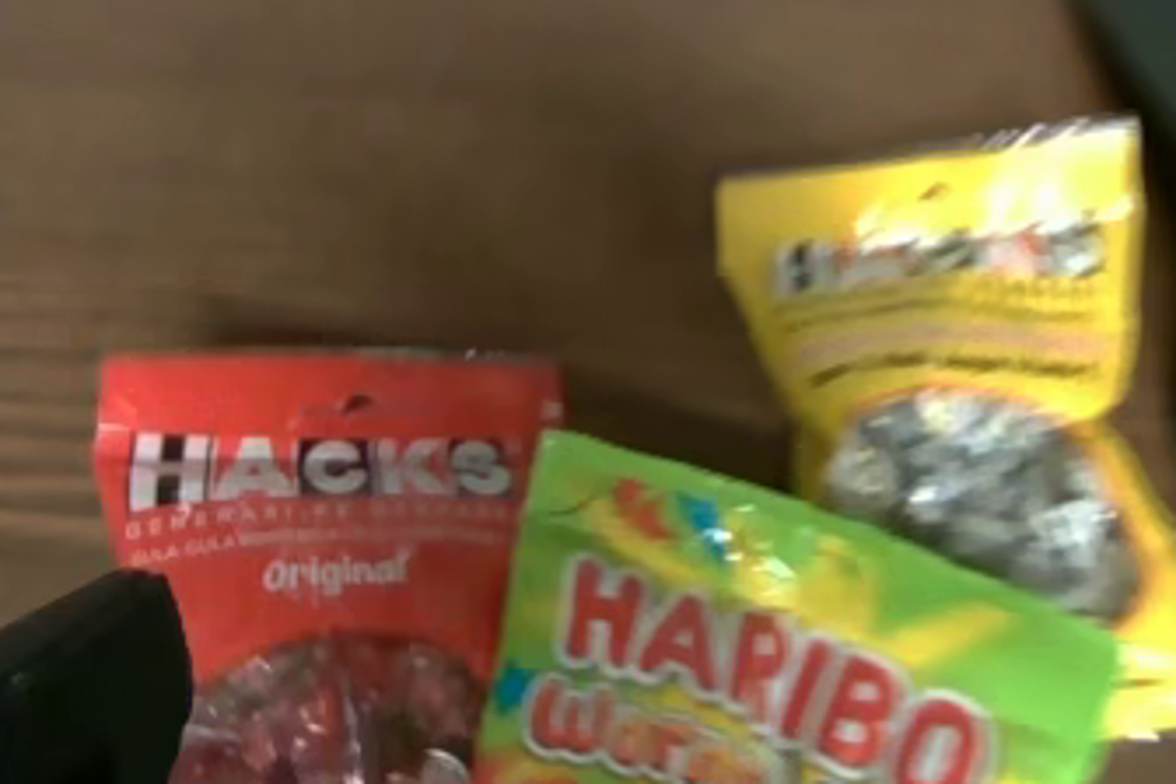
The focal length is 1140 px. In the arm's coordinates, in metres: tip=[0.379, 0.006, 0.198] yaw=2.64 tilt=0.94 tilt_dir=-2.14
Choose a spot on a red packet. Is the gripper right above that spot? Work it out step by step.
Red packet: at (313, 477)
Where the gripper would land: (613, 754)
Offset right in the picture ≈ -0.072 m
Offset up in the picture ≈ 0.056 m
Picture right, in the arm's axes = (cos(yaw), sin(yaw)) = (cos(2.64), sin(2.64)) = (-0.877, 0.481)
Picture up, in the arm's axes = (-sin(yaw), cos(yaw)) = (-0.481, -0.877)
Move = offset right × picture right + offset up × picture up = -0.072 × (-0.877, 0.481) + 0.056 × (-0.481, -0.877) = (0.036, -0.084) m
New position = tip + move = (0.379, 0.006) + (0.036, -0.084) = (0.415, -0.078) m
Distance to move = √(0.036² + (-0.084)²) = 0.091 m
Lined up (within 0.02 m)? 0.091 ≥ 0.02, so no
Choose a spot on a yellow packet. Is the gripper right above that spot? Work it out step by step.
Yellow packet: at (936, 267)
Where the gripper would land: (613, 754)
Offset right in the picture ≈ 0.081 m
Offset up in the picture ≈ 0.120 m
Picture right, in the arm's axes = (cos(yaw), sin(yaw)) = (cos(2.64), sin(2.64)) = (-0.877, 0.481)
Picture up, in the arm's axes = (-sin(yaw), cos(yaw)) = (-0.481, -0.877)
Move = offset right × picture right + offset up × picture up = 0.081 × (-0.877, 0.481) + 0.120 × (-0.481, -0.877) = (-0.129, -0.066) m
New position = tip + move = (0.379, 0.006) + (-0.129, -0.066) = (0.250, -0.060) m
Distance to move = √((-0.129)² + (-0.066)²) = 0.145 m
Lined up (within 0.02 m)? 0.145 ≥ 0.02, so no
